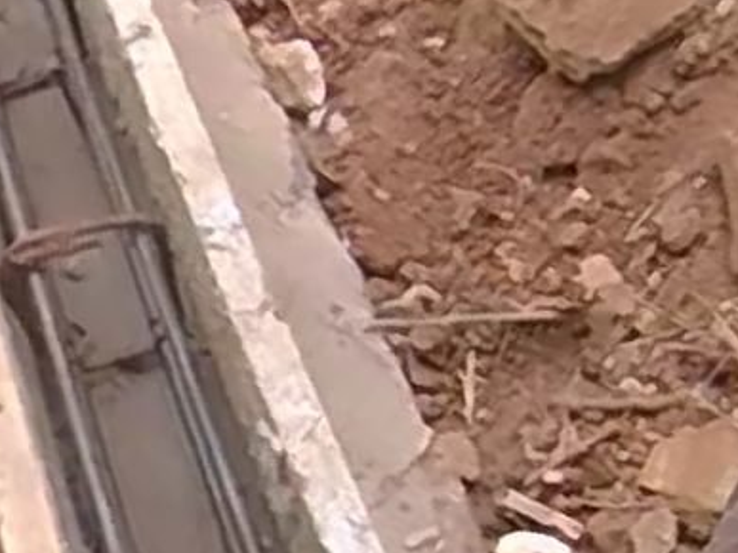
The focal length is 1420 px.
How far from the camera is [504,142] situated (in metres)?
0.813

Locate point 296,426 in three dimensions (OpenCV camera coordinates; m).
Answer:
(-0.023, 0.049, 0.467)

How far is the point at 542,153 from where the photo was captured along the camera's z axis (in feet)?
2.590

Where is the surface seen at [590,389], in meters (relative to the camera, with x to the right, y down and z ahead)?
(0.111, 0.057, 0.706)

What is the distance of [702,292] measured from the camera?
691mm

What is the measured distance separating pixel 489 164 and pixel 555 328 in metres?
0.125

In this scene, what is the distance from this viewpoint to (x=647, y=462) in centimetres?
65.2

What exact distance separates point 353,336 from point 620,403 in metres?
0.135

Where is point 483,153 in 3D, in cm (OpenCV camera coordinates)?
(6.7, -7.1, 82.2)

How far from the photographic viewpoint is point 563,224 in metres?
0.751

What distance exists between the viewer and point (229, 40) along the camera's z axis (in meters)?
0.876

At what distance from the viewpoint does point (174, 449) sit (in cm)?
66.6

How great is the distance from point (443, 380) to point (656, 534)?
190 mm

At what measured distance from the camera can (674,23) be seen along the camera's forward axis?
2.392ft

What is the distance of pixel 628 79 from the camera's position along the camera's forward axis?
2.438 feet
